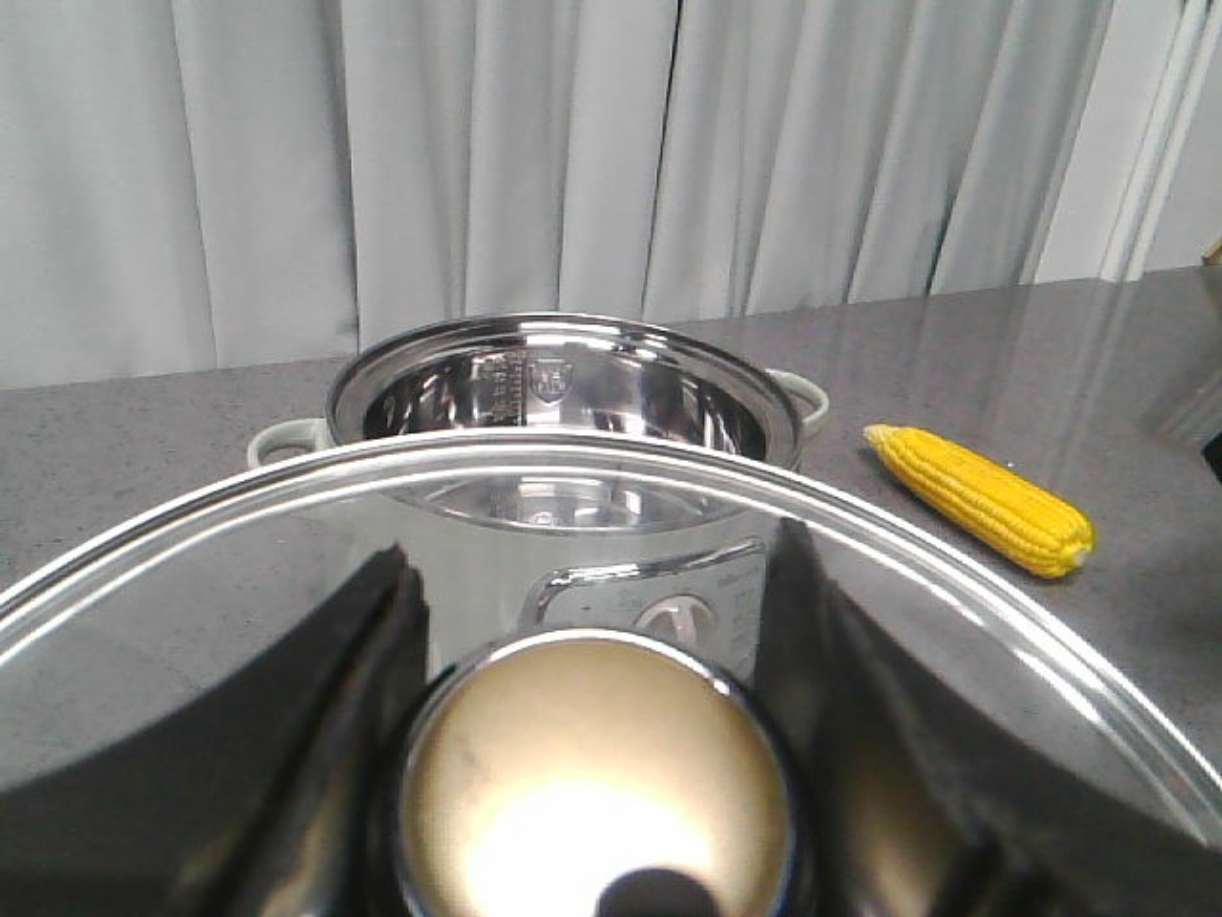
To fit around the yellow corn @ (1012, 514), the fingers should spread 4.7 cm.
